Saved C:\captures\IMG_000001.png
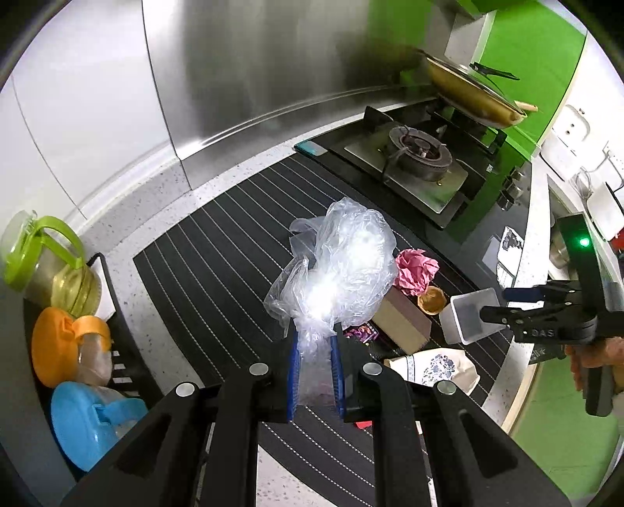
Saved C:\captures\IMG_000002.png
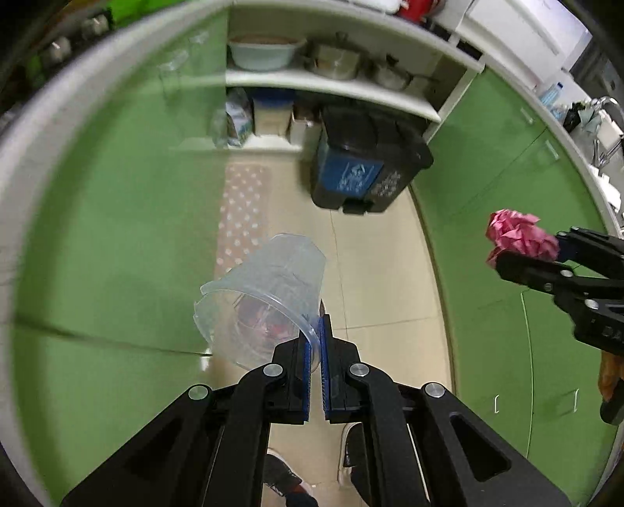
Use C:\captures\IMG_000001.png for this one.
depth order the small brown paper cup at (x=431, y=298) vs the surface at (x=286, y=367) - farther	small brown paper cup at (x=431, y=298)
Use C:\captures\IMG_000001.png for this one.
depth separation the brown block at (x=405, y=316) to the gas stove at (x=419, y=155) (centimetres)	14
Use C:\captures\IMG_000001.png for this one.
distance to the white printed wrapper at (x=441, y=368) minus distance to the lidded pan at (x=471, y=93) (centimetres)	-16
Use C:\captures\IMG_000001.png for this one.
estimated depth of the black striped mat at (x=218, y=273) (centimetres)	25
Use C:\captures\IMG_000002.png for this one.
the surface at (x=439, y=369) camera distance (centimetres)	85
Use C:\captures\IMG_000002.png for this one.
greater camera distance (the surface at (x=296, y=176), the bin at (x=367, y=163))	surface at (x=296, y=176)
